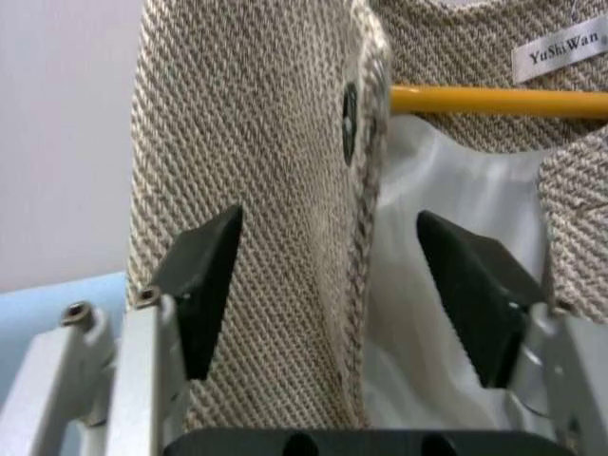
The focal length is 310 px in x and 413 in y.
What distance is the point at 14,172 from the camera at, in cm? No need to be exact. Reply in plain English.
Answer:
The camera is separated from the point at 14,172 by 56 centimeters.
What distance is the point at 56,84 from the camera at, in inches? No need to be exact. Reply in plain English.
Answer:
The camera is separated from the point at 56,84 by 22 inches.
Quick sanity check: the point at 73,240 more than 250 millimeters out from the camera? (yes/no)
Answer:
Yes.
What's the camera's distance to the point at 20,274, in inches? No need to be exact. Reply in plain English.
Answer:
The z-distance from the camera to the point at 20,274 is 23 inches.
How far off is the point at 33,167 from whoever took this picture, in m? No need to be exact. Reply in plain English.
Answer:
The camera is separated from the point at 33,167 by 0.57 meters.
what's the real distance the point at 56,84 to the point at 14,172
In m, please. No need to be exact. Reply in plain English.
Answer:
Going straight from the point at 56,84 to the point at 14,172 covers 0.14 meters.
